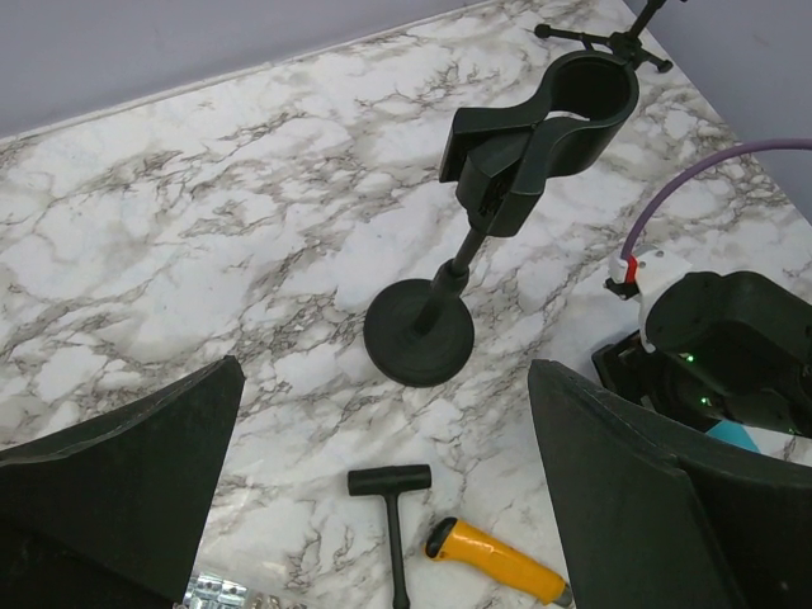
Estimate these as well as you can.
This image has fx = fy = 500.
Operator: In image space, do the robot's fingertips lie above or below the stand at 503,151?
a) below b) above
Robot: a
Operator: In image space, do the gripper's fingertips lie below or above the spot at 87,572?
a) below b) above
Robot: b
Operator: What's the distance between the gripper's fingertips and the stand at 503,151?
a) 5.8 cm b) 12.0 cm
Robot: b
